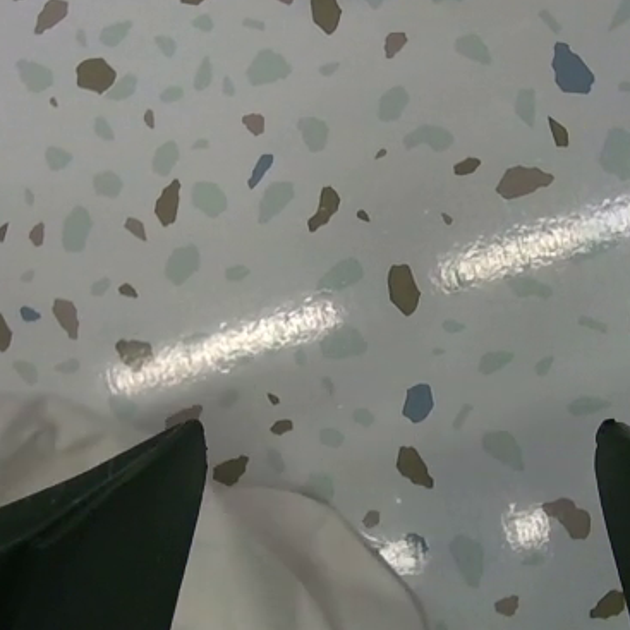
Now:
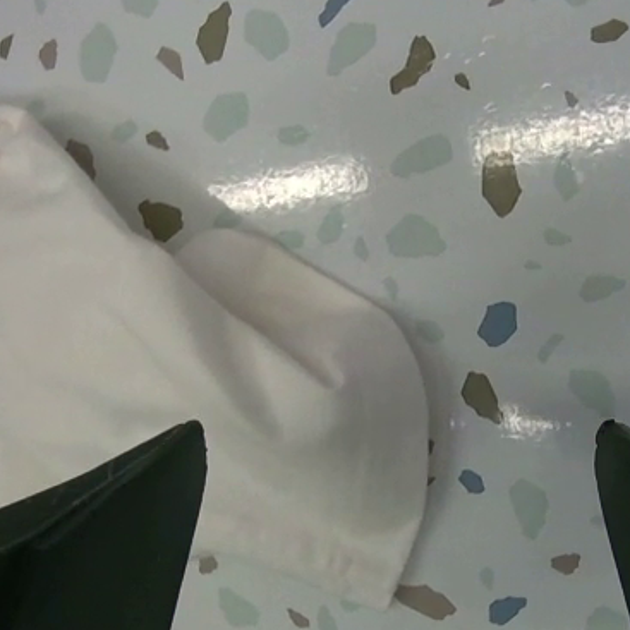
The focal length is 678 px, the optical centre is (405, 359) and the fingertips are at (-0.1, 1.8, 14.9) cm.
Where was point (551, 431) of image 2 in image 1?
[476, 488]
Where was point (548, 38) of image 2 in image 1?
[423, 177]
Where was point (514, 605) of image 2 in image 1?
out of view
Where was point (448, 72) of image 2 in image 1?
[351, 210]
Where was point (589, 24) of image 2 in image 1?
[452, 163]
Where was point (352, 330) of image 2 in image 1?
[301, 428]
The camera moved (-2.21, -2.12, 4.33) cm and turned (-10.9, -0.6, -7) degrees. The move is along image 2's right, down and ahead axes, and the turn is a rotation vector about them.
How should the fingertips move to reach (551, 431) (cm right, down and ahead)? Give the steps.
In image 1: (476, 488)
Lens distortion: small
With the camera's turn undone = (476, 488) rotated by (10.9, 0.6, 7) degrees = (474, 366)
Shift in x = 474 - 551 = -77 px
Pixels from centre = 474 - 405 = 69 px
Depth = (focal length * move right - pixels from centre * move ahead) / shift = (678 * (-2.21) - 69 * 4.33) / (-77) = (-1498.38 - 298.77) / (-77) = -1797.15 / (-77) = 23.3 cm
Right of the camera = (x - centre x) * depth / focal length = (551 - 405) * 23.3 / 678 = 5.0 cm
Down from the camera = (y - centre y) * depth / focal length = (431 - 359) * 23.3 / 678 = 2.5 cm
Offset = (right, down, depth) - fingertips = (5.0, 2.5, 23.3) - (-0.1, 1.8, 14.9) = (5.1, 0.7, 8.4) cm
Between the fingers? no
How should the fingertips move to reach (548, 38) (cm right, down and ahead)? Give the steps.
In image 1: (423, 177)
Lens distortion: small
With the camera's turn undone = (423, 177) rotated by (10.9, 0.6, 7) degrees = (464, 34)
Shift in x = 464 - 548 = -84 px
Pixels from centre = 464 - 405 = 59 px
Depth = (focal length * move right - pixels from centre * move ahead) / shift = (678 * (-2.21) - 59 * 4.33) / (-84) = (-1498.38 - 255.47) / (-84) = -1753.85 / (-84) = 20.9 cm
Right of the camera = (x - centre x) * depth / focal length = (548 - 405) * 20.9 / 678 = 4.4 cm
Down from the camera = (y - centre y) * depth / focal length = (38 - 359) * 20.9 / 678 = -9.9 cm
Offset = (right, down, depth) - fingertips = (4.4, -9.9, 20.9) - (-0.1, 1.8, 14.9) = (4.5, -11.7, 6.0) cm
Between the fingers? no
